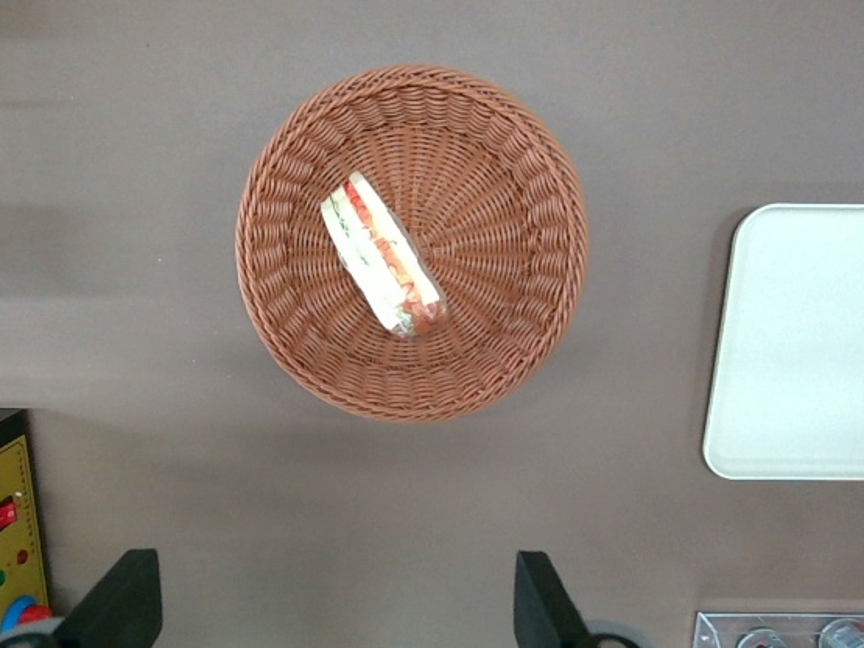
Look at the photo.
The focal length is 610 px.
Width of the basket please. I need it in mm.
291
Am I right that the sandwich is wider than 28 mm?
Yes.
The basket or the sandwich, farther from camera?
basket
